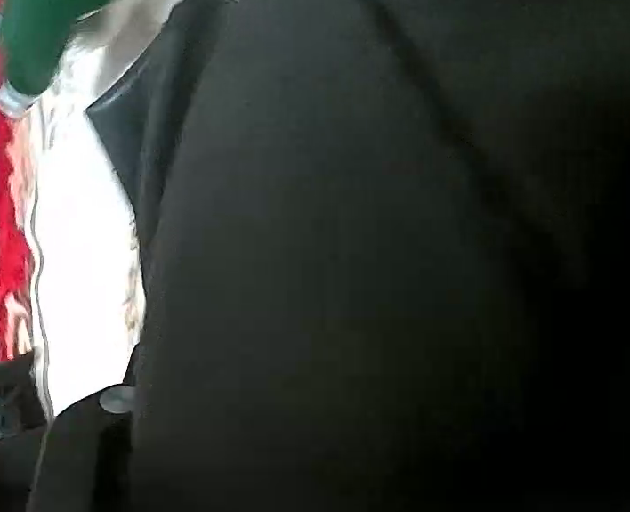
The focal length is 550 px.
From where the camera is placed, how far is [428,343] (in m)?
0.059

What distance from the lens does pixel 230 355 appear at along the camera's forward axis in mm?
73

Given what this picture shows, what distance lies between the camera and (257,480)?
0.219 feet

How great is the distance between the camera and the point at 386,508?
2.30 inches

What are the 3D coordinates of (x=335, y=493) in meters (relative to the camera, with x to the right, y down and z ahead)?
(0.003, 0.028, 0.061)

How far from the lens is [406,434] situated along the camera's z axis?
59mm

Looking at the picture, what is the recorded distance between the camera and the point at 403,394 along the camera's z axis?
2.35 inches

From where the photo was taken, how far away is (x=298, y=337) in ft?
0.220

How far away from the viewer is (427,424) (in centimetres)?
5.8

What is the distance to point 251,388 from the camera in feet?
0.229

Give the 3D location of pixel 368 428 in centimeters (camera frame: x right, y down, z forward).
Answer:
(0.6, 2.0, 6.1)

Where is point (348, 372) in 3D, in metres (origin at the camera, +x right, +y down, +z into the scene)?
(0.004, 0.014, 0.063)
